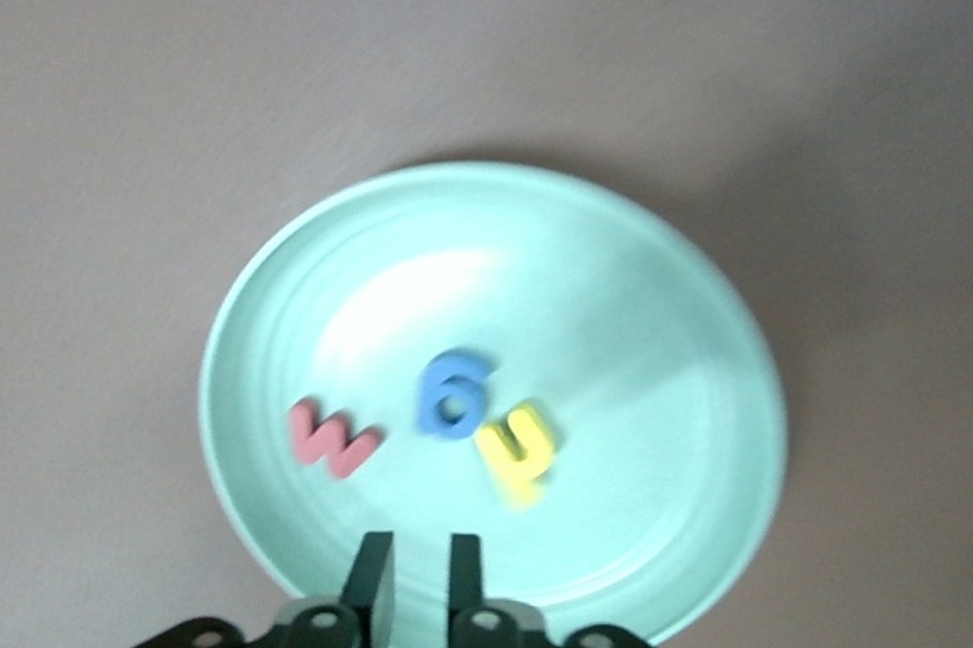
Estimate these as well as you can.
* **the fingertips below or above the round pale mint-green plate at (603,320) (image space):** below
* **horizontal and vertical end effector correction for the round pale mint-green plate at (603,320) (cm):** right by 5.8 / up by 6.5
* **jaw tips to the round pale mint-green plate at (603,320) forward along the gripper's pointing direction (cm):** 6.3
